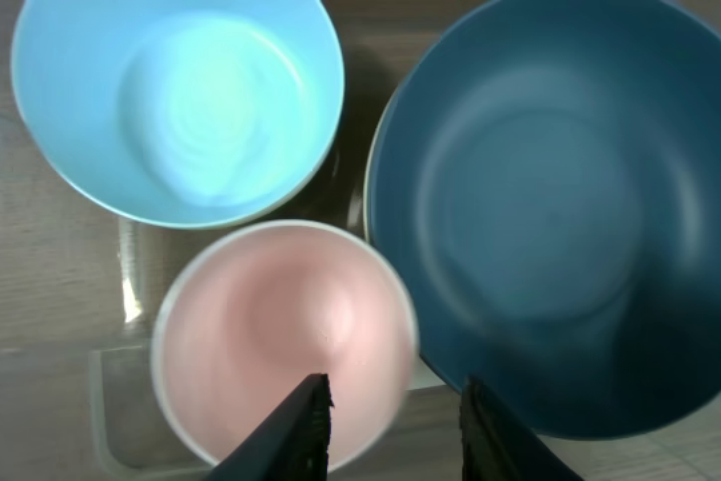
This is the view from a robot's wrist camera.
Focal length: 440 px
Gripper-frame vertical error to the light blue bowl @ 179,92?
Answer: 46 millimetres up
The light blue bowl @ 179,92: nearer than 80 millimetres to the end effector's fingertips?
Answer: nope
